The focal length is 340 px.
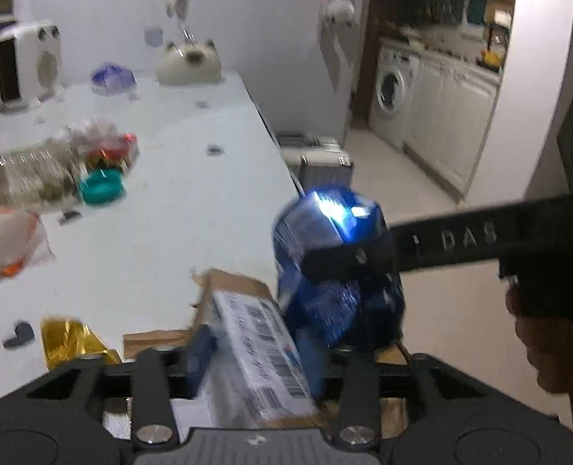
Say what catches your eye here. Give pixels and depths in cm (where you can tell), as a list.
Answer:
- clear plastic bottle [8,186]
- gold foil wrapper [73,342]: 18.0 cm
- cardboard box [257,356]
- teal cap [100,190]: 33.7 cm
- white table [174,213]: 33.7 cm

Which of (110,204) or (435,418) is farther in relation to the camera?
(110,204)

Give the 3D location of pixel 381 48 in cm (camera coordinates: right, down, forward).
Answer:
(89.1, -167.0, 272.9)

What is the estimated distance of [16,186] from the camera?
0.298 metres

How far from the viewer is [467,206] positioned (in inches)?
76.98

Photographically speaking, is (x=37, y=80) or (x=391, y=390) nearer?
(x=391, y=390)

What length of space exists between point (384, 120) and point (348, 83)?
195.0 centimetres

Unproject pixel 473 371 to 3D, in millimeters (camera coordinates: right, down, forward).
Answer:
(710, 497, 1068)

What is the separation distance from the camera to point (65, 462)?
41mm

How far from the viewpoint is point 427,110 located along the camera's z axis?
2.297m

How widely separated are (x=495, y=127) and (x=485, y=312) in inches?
41.51

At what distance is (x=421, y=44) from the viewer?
2460 millimetres

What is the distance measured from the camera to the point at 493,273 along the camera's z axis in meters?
1.567

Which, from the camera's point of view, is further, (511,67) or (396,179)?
(396,179)

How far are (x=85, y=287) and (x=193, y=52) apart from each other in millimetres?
756

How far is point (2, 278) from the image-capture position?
0.228 metres

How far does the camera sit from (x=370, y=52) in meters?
2.941

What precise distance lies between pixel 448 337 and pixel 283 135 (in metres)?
0.974
